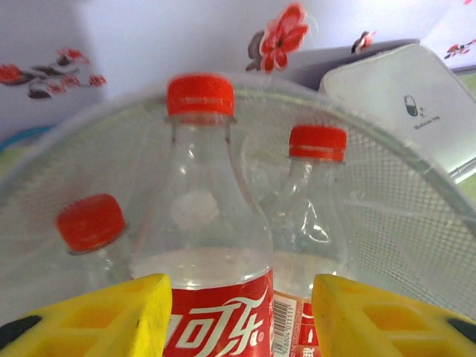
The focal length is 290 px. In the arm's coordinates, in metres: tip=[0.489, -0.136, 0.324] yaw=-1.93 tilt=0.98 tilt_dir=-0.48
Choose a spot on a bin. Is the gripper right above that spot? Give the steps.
Bin: pixel (416, 194)
Where the gripper would land: (237, 273)
Offset right in the image ≈ 0.101 m
Offset up in the image ≈ 0.049 m
Image right, in the arm's axes = (cos(yaw), sin(yaw)) = (cos(-1.93), sin(-1.93)) = (-0.352, -0.936)
Image up, in the arm's axes = (-sin(yaw), cos(yaw)) = (0.936, -0.352)
Move = offset right × image right + offset up × image up = 0.101 × (-0.352, -0.936) + 0.049 × (0.936, -0.352) = (0.010, -0.112) m
Target = tip + move = (0.489, -0.136) + (0.010, -0.112) = (0.499, -0.248) m
Length of the move = √(0.010² + (-0.112)²) = 0.112 m
Lined up (within 0.02 m)? 0.112 ≥ 0.02, so no
